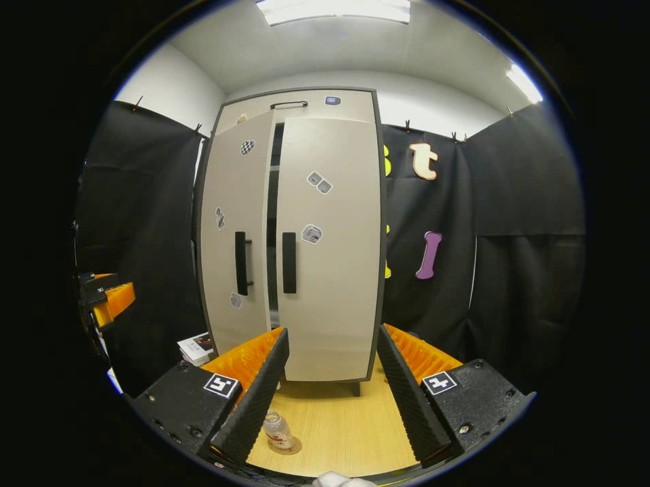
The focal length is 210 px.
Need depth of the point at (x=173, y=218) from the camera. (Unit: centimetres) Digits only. 71.0
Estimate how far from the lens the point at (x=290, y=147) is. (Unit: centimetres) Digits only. 44.2
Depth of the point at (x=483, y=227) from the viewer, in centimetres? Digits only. 87.0
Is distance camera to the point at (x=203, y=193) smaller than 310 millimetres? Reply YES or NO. NO
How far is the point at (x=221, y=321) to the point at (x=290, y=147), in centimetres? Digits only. 56.0
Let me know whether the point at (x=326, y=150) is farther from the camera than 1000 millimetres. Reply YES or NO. NO
